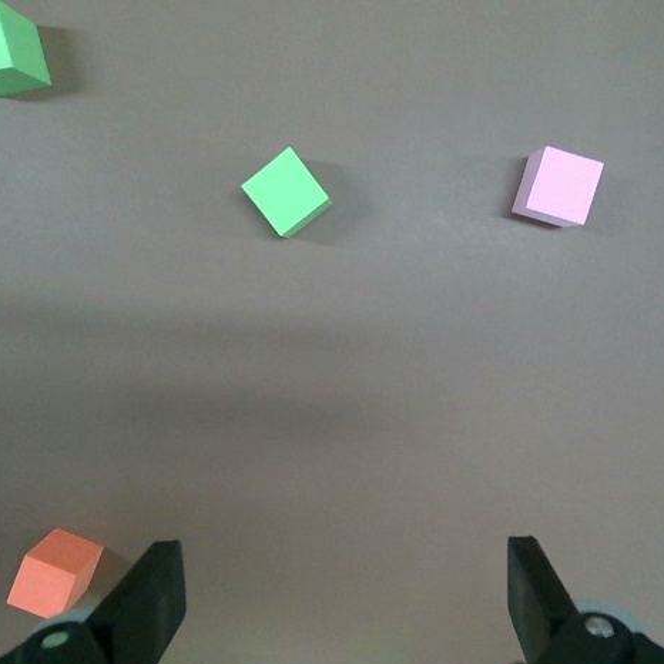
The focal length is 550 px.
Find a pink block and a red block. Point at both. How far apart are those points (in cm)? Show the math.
Pink block: pixel (559, 181), depth ≈ 52.7 cm
Red block: pixel (56, 570), depth ≈ 58.5 cm
Gap across the image ≈ 65.5 cm
Depth gap = 58.5 - 52.7 = 5.8 cm
Distance = √(gap across the image² + depth gap²) = √(65.5² + 5.8²) = 65.8 cm
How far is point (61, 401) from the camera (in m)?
0.619
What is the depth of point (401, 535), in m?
0.641
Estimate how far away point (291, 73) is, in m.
0.565
